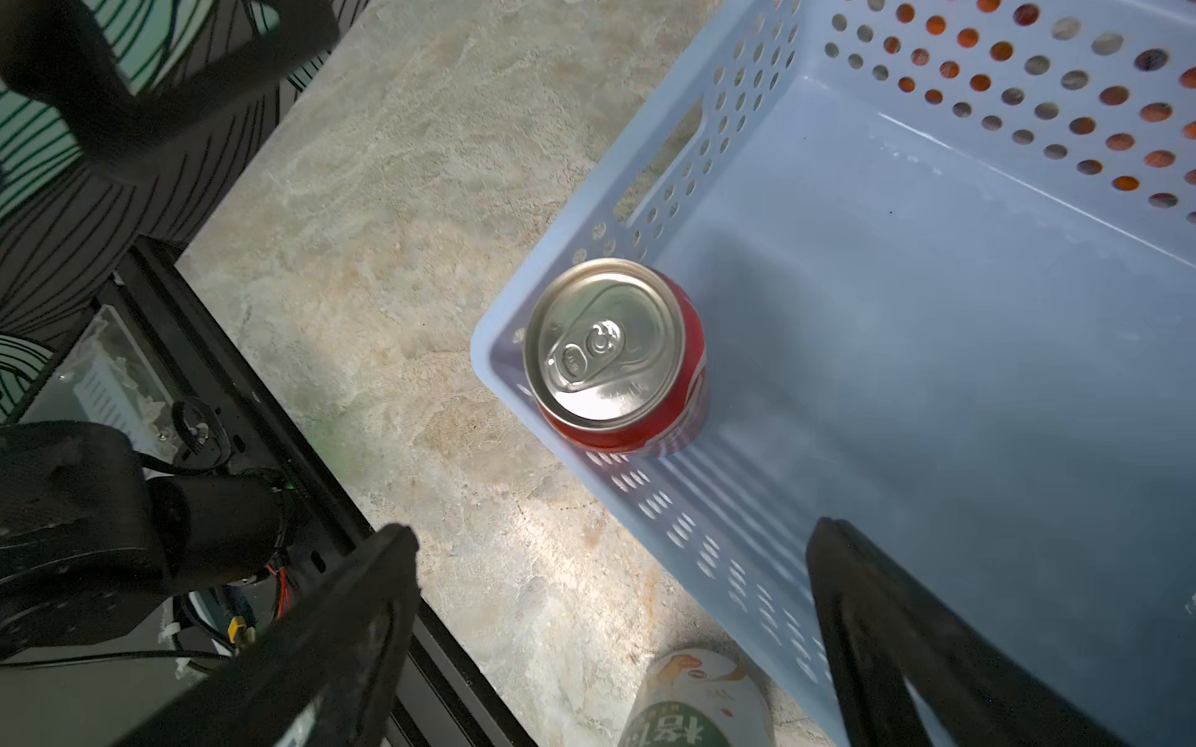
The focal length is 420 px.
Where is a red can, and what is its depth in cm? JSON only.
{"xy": [616, 340], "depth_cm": 14.1}
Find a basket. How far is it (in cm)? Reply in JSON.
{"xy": [915, 219], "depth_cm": 22.8}
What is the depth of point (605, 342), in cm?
14.2
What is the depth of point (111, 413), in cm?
36.6
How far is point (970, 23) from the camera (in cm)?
18.3
